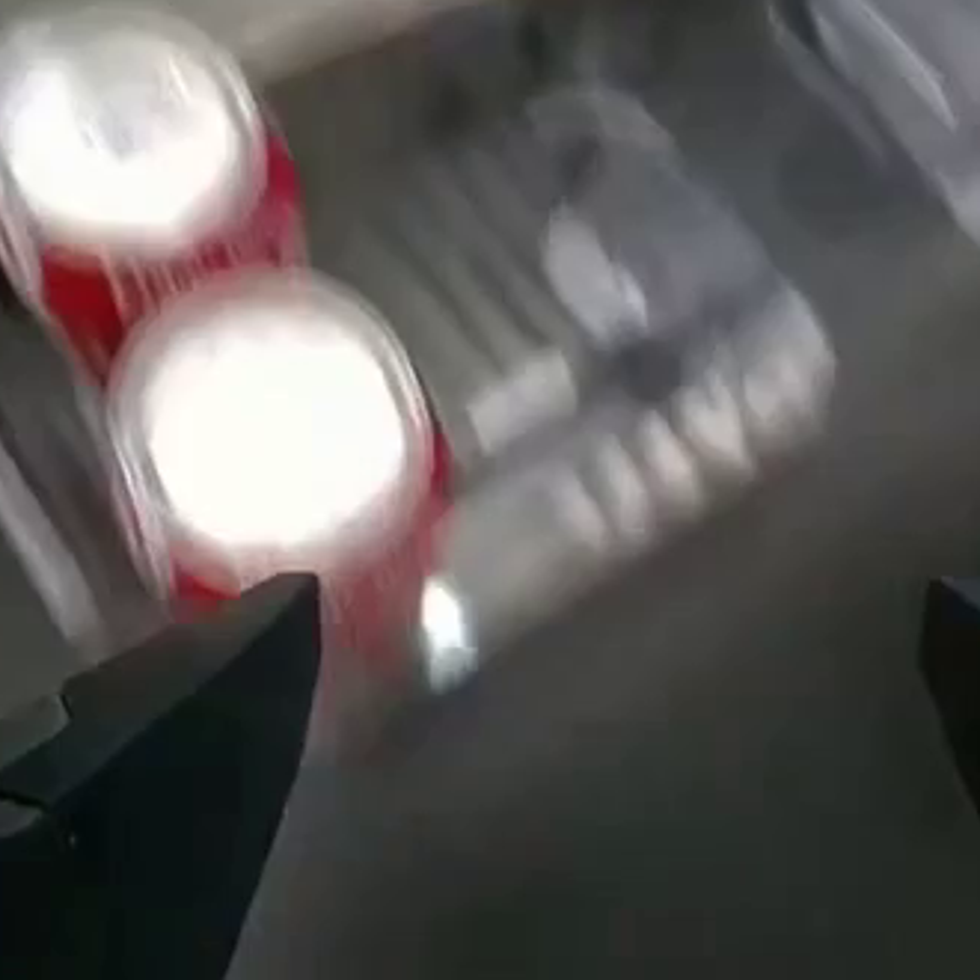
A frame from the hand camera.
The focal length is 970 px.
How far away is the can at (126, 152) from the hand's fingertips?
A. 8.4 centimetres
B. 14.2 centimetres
B. 14.2 centimetres
